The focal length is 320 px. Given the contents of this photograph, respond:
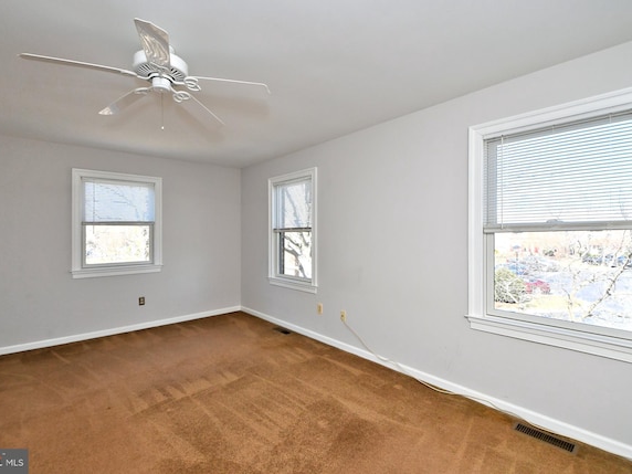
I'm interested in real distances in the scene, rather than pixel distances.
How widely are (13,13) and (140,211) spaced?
10.0 feet

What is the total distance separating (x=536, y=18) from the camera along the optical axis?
1.68 metres

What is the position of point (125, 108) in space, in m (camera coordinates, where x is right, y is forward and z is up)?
(-1.63, 2.63, 1.09)

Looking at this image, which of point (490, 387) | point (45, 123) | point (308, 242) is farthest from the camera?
point (308, 242)

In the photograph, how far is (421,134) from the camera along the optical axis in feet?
9.38

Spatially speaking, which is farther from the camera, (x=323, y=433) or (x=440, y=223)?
(x=440, y=223)

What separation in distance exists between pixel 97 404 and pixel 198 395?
2.45 feet

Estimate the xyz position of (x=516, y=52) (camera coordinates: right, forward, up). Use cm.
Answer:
(123, 198, 113)

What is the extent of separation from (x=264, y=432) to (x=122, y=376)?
5.44 ft

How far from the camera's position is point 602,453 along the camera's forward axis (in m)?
1.97

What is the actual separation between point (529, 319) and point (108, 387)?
343 centimetres

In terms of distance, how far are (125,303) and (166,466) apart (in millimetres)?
2950

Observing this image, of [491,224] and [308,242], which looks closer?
[491,224]

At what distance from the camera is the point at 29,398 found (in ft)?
8.11

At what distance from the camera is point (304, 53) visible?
1944 millimetres

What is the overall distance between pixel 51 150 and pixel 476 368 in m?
4.96

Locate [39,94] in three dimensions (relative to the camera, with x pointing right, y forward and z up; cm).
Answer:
(-216, 239, 111)

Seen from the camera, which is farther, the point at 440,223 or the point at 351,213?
the point at 351,213

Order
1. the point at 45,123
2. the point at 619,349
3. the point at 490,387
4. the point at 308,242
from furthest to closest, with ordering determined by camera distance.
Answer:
the point at 308,242 → the point at 45,123 → the point at 490,387 → the point at 619,349

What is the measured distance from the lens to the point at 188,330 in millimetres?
4224

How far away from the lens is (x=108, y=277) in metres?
4.02

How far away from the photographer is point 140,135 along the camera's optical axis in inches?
134

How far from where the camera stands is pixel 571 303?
2177 mm
